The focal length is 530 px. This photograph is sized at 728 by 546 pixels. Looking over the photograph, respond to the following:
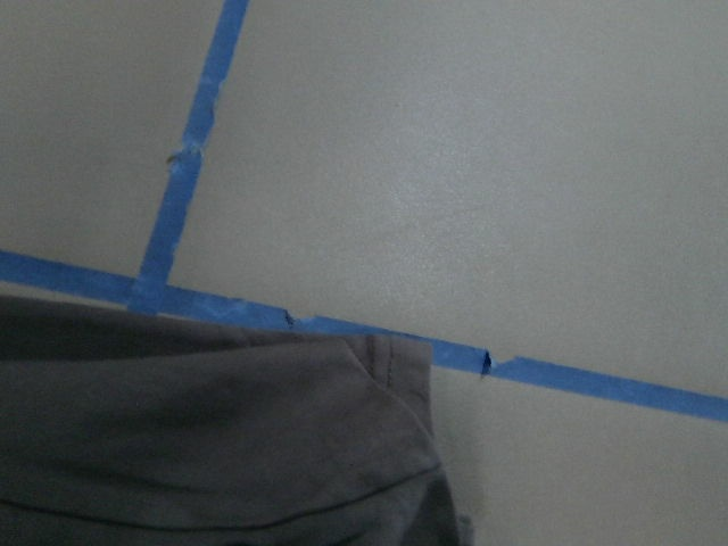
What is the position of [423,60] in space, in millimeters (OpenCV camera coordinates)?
(28, -100, 250)

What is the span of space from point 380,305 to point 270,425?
0.059m

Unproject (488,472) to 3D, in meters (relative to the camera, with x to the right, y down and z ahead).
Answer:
(0.044, 0.072, 0.188)

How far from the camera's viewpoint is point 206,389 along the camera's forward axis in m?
0.174

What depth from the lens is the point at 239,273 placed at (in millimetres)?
192

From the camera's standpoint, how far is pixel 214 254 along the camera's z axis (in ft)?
0.633

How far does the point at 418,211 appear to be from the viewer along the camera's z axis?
220 mm

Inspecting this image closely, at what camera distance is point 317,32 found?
0.241 m

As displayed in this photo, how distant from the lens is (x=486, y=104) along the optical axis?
25.0 centimetres

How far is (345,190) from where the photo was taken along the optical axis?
215 millimetres

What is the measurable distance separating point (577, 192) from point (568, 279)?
0.045 m

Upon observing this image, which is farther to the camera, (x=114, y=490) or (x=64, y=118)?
(x=64, y=118)

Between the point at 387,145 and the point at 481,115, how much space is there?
5.2 centimetres

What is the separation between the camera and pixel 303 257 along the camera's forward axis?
0.658ft

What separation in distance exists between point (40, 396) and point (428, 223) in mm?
151

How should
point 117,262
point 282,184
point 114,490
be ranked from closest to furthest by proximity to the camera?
point 114,490 < point 117,262 < point 282,184

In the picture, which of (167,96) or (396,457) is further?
(167,96)

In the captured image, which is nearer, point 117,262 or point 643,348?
point 117,262

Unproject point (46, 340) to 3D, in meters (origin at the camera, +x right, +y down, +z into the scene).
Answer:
(-0.104, 0.023, 0.170)

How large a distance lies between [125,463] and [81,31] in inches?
6.68

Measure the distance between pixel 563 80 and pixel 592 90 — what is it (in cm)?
1.6

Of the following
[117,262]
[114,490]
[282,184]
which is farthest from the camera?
[282,184]

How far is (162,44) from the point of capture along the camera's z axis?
0.720ft
